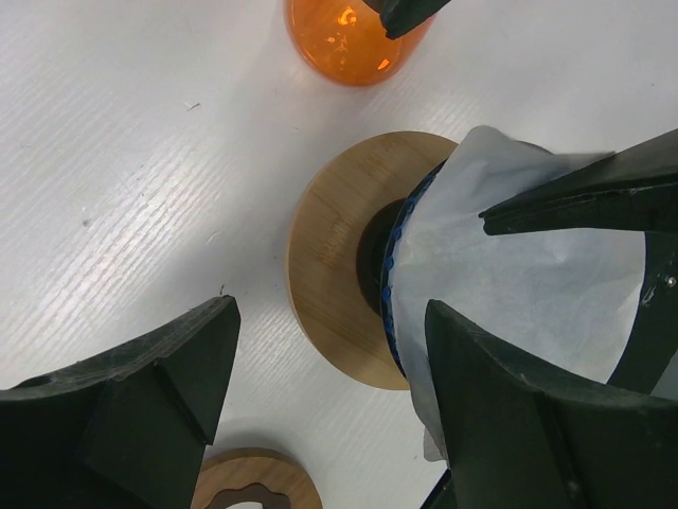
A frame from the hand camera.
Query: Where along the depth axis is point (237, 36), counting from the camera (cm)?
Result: 25.0
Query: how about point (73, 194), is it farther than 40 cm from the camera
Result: no
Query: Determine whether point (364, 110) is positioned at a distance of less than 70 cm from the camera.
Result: yes
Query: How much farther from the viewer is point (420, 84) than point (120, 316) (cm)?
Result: 5.4
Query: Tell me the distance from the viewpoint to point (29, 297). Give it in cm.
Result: 22.2
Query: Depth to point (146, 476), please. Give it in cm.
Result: 8.2
